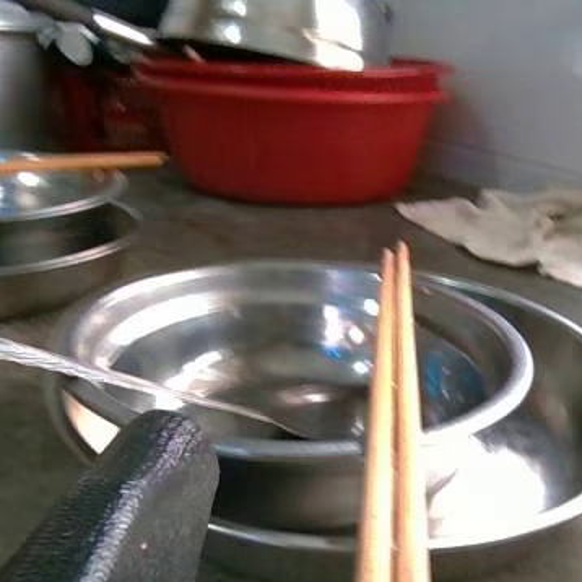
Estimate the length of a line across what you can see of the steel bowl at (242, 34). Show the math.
Actual size ≈ 18.8 cm
Edges: (160, 34), (389, 34)
Size in the image = 389 − 160 = 229 px
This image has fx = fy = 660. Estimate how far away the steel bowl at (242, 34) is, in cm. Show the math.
Distance = focal length × actual size / size in the image = 660 × 18.8 / 229 = 54.2 cm
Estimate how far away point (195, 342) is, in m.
0.244
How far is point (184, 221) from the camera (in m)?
0.498
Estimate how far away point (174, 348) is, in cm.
23.8
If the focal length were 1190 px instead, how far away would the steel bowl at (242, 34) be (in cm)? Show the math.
Distance = focal length × actual size / size in the image = 1190 × 18.8 / 229 = 97.7 cm
